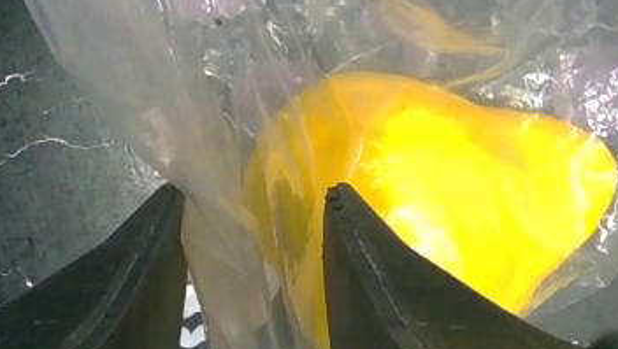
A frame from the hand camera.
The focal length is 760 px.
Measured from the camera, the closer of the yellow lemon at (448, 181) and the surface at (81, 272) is the surface at (81, 272).
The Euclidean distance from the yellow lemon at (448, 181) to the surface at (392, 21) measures 2.3 inches.
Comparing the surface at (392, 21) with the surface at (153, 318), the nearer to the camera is the surface at (153, 318).
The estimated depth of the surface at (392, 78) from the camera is 7.7 inches.
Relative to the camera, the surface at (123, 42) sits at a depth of 8.5 inches.
